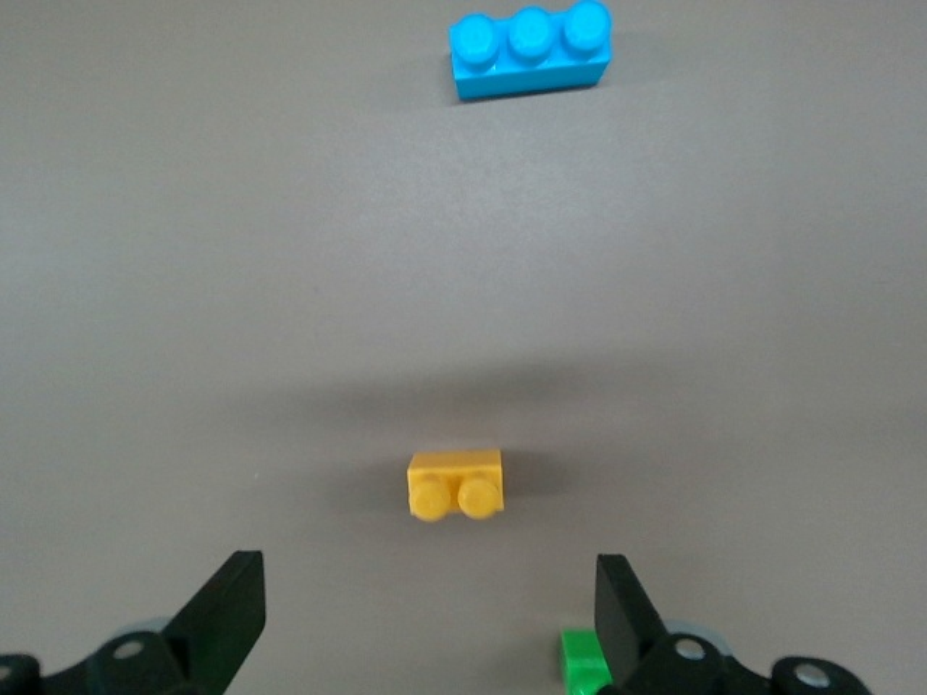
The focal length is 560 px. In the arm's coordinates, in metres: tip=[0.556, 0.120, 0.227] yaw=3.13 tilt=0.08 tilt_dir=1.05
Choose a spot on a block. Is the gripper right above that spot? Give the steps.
Block: at (529, 51)
Spot straight below the gripper: (467, 387)
Gap right in the picture ≈ 0.043 m
Gap up in the picture ≈ 0.207 m
Picture right, in the arm's axes = (cos(yaw), sin(yaw)) = (cos(3.13), sin(3.13)) = (-1.000, 0.012)
Picture up, in the arm's axes = (-sin(yaw), cos(yaw)) = (-0.012, -1.000)
Move = gap right · picture right + gap up · picture up = 0.043 · (-1.000, 0.012) + 0.207 · (-0.012, -1.000) = (-0.045, -0.206) m
Goal = tip + move = (0.556, 0.120) + (-0.045, -0.206) = (0.511, -0.086) m
Distance to move = √((-0.045)² + (-0.206)²) = 0.211 m
Lined up (within 0.02 m)? 0.211 ≥ 0.02, so no
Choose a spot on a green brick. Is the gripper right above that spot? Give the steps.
Green brick: at (584, 669)
Spot straight below the gripper: (467, 387)
Gap right in the picture ≈ 0.078 m
Gap up in the picture ≈ -0.191 m
Picture right, in the arm's axes = (cos(yaw), sin(yaw)) = (cos(3.13), sin(3.13)) = (-1.000, 0.012)
Picture up, in the arm's axes = (-sin(yaw), cos(yaw)) = (-0.012, -1.000)
Move = gap right · picture right + gap up · picture up = 0.078 · (-1.000, 0.012) + (-0.191) · (-0.012, -1.000) = (-0.076, 0.192) m
Goal = tip + move = (0.556, 0.120) + (-0.076, 0.192) = (0.480, 0.312) m
Distance to move = √((-0.076)² + 0.192²) = 0.206 m
Lined up (within 0.02 m)? 0.206 ≥ 0.02, so no
